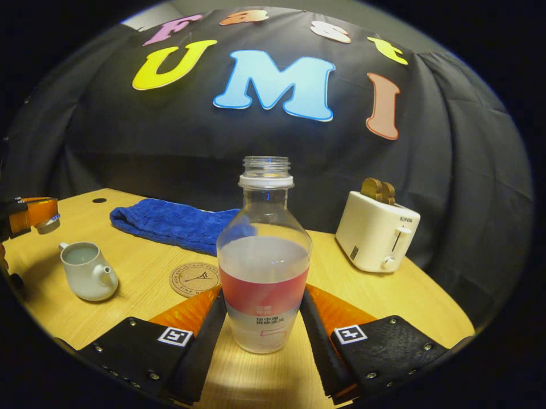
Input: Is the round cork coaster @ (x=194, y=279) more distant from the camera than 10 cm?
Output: Yes
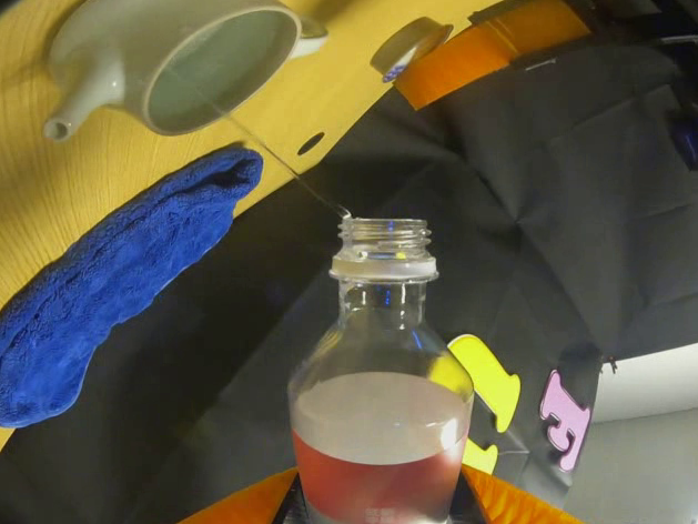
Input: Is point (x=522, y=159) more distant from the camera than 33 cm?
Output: Yes
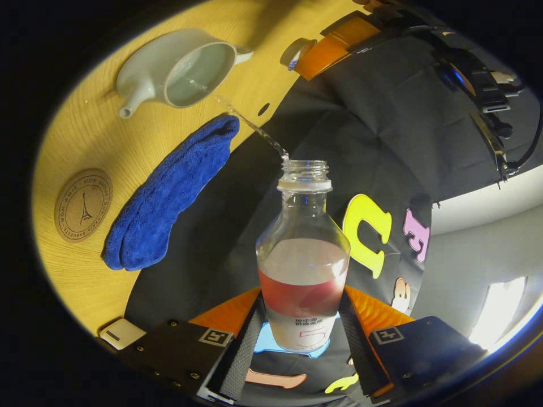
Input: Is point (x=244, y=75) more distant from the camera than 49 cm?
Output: No
